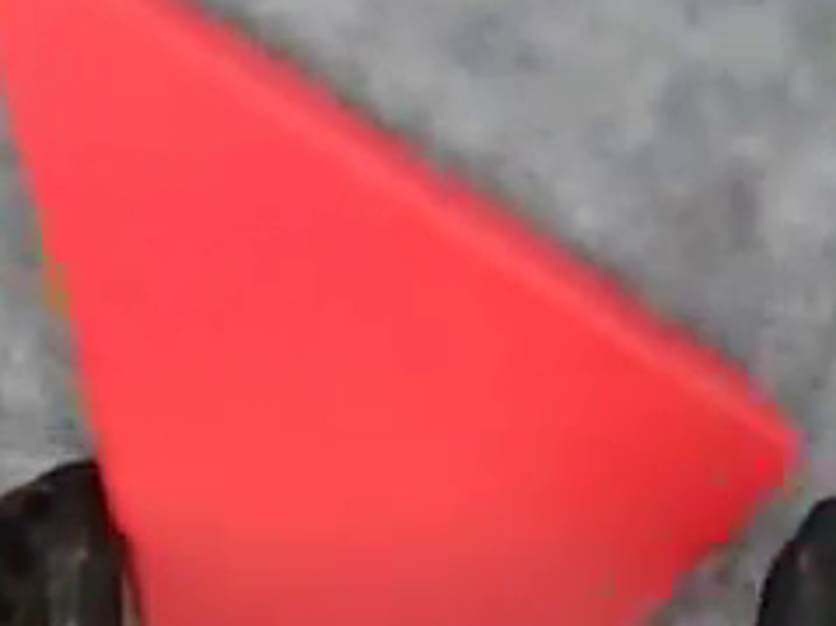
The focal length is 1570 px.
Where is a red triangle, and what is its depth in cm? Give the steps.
Location: (414, 463)
Edges: (99, 446), (641, 308)
Span in pixels = √((641 - 99)² + (446 - 308)²) = 559 px
Actual span ≈ 3.8 cm
Depth = focal length × actual span / span in pixels = 1570 × 3.8 / 559 = 10.7 cm
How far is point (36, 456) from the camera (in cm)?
11.8
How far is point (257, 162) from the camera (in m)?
0.10
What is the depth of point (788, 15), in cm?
10.6
